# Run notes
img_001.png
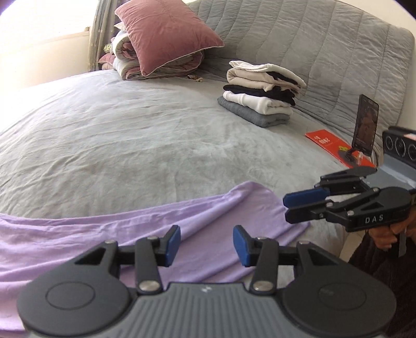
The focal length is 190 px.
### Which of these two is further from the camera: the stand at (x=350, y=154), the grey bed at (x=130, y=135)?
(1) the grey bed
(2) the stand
(2) the stand

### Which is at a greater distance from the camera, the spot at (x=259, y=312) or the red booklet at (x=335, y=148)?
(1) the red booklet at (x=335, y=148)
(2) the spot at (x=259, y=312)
(1) the red booklet at (x=335, y=148)

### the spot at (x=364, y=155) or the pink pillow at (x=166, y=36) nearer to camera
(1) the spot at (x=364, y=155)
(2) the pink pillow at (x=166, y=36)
(1) the spot at (x=364, y=155)

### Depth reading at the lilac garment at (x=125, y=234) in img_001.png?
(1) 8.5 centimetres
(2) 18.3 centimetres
(2) 18.3 centimetres

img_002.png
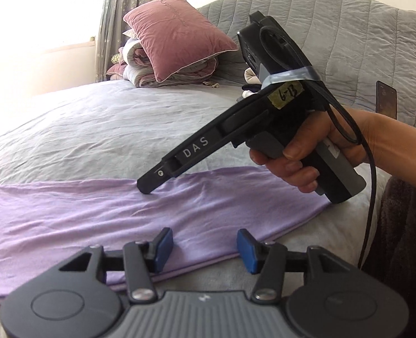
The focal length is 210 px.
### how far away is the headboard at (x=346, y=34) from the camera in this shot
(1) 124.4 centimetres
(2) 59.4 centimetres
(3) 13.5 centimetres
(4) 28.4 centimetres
(2) 59.4 centimetres

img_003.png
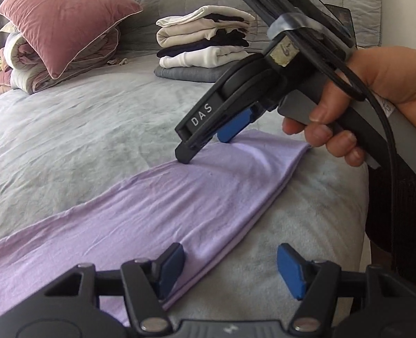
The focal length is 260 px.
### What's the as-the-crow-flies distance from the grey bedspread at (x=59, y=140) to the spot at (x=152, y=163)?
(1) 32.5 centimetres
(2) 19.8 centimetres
(2) 19.8 centimetres

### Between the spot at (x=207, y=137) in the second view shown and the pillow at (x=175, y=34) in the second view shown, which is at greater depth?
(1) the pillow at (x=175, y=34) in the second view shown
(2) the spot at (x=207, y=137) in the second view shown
(1) the pillow at (x=175, y=34) in the second view shown

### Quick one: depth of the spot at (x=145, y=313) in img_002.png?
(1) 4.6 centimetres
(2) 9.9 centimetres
(1) 4.6 centimetres

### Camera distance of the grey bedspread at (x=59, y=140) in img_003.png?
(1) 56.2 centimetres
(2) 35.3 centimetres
(2) 35.3 centimetres

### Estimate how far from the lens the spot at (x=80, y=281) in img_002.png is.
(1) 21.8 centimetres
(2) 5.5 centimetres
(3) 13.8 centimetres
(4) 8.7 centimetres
(2) 5.5 centimetres

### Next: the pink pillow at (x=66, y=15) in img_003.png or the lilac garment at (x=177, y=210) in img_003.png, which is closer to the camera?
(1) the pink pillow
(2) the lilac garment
(2) the lilac garment

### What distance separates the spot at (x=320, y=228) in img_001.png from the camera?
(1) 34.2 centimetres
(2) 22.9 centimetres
(2) 22.9 centimetres

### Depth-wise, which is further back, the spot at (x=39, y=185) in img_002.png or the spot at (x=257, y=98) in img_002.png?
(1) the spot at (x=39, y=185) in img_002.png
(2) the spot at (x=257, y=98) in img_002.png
(1) the spot at (x=39, y=185) in img_002.png

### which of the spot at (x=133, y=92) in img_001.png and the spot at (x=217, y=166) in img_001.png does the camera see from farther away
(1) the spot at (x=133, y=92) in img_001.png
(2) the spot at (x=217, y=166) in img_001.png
(1) the spot at (x=133, y=92) in img_001.png

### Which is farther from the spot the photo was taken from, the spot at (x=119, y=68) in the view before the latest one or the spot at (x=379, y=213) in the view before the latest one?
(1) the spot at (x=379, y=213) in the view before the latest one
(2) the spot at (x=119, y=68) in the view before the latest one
(2) the spot at (x=119, y=68) in the view before the latest one

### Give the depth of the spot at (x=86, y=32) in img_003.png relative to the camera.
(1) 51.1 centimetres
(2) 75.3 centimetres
(2) 75.3 centimetres

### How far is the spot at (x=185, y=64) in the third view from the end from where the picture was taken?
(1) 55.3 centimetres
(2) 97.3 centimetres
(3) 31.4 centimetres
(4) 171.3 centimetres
(2) 97.3 centimetres

